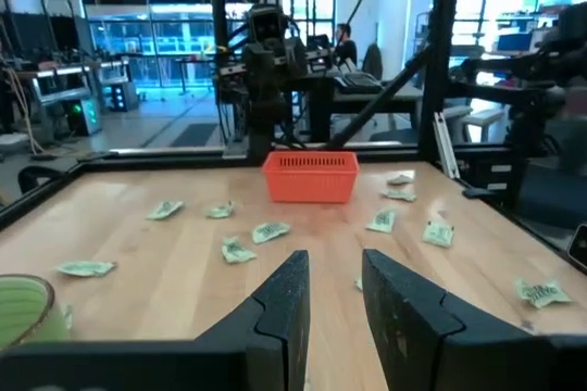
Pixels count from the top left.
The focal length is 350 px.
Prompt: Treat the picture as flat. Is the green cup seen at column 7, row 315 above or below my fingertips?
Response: below

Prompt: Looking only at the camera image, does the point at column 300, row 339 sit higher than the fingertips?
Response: no

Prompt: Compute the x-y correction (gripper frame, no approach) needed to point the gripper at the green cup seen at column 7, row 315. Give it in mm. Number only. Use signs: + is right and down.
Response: [-194, 87]

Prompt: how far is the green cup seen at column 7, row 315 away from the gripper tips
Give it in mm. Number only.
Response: 228

